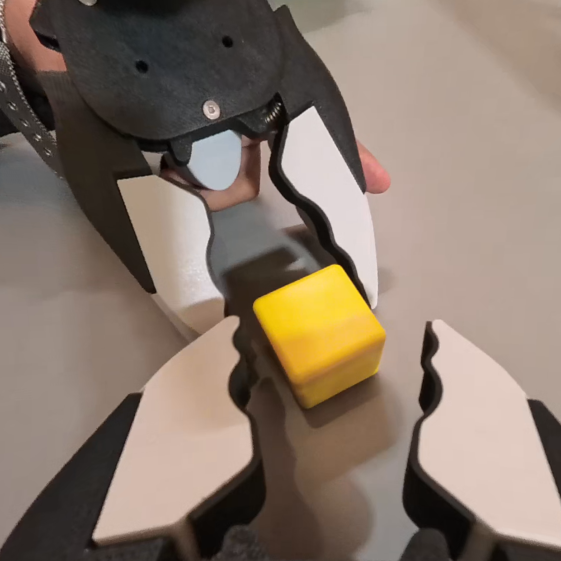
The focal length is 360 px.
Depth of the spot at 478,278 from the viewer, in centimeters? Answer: 18.9 centimeters
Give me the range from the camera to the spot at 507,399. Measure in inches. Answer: 3.1 inches
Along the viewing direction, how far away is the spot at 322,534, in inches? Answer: 5.2 inches
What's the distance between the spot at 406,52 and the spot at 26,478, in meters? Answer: 0.377 meters
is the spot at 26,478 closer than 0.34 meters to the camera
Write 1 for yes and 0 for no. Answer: 1
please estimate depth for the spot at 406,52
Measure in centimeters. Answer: 31.8 centimeters
